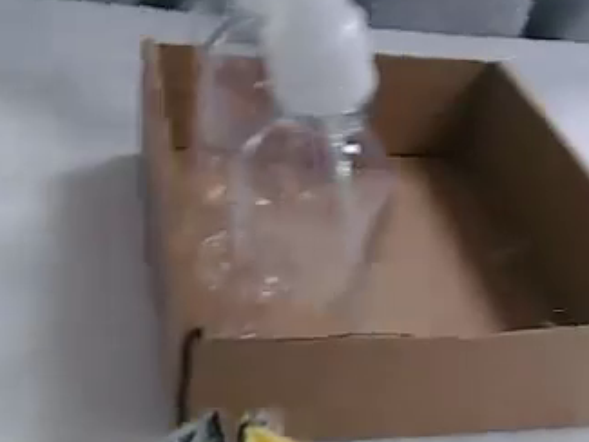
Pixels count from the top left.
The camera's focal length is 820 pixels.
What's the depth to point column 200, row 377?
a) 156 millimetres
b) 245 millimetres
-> b
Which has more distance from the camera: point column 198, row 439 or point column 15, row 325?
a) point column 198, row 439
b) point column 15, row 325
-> b
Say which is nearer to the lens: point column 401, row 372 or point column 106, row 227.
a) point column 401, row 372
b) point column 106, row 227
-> a
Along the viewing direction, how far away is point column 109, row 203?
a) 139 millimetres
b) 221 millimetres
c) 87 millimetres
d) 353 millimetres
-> d
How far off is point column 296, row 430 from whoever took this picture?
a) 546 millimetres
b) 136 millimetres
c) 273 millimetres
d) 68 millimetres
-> c
